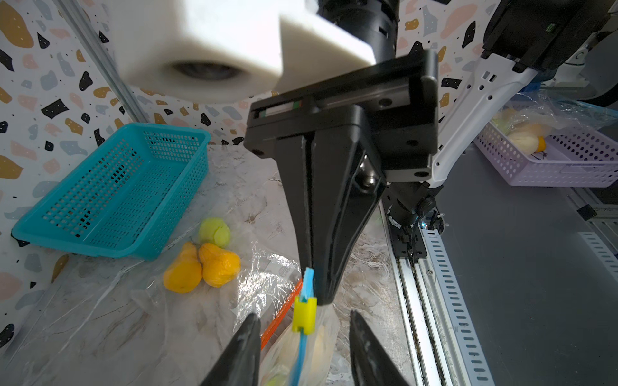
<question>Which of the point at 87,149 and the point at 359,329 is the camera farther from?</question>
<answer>Probably the point at 87,149.</answer>
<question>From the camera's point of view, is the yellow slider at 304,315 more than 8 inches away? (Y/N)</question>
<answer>N</answer>
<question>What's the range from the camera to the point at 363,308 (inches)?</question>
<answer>Maybe 16.8 inches.</answer>
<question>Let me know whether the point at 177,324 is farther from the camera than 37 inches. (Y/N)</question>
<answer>N</answer>
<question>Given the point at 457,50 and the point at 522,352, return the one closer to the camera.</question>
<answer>I'd say the point at 522,352.</answer>
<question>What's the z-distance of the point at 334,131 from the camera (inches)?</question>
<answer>Somewhere near 3.8 inches.</answer>
